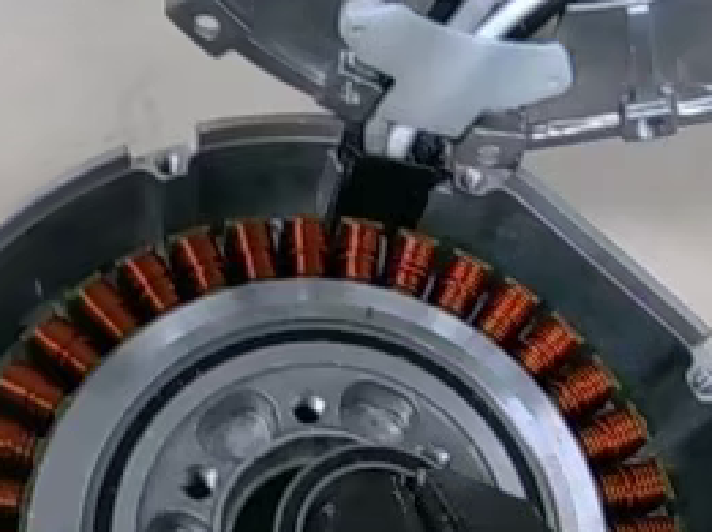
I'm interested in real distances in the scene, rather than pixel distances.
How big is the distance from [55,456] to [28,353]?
1.3 cm

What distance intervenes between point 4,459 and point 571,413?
60mm

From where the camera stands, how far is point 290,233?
0.123m

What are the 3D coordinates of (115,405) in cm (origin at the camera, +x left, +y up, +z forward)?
(2.5, -1.4, 10.9)

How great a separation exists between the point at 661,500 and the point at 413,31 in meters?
0.055

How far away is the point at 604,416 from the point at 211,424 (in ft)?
0.141

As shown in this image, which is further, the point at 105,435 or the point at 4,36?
the point at 4,36

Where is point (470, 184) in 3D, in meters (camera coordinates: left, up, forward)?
(-0.013, 0.009, 0.124)

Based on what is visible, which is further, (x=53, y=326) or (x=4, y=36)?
(x=4, y=36)

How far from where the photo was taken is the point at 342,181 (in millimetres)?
125

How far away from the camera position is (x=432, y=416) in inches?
4.52

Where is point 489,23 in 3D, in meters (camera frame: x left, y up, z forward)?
(-0.013, 0.024, 0.111)

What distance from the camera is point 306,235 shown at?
123 millimetres

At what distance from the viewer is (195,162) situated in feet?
0.391

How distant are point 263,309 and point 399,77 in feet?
0.092

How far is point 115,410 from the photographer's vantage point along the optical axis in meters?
0.108

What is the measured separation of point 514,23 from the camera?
110mm

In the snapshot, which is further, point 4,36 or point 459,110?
point 4,36

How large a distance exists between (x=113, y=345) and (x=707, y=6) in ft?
0.226

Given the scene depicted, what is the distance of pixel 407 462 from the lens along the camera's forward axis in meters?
0.111

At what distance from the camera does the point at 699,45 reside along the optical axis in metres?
0.113
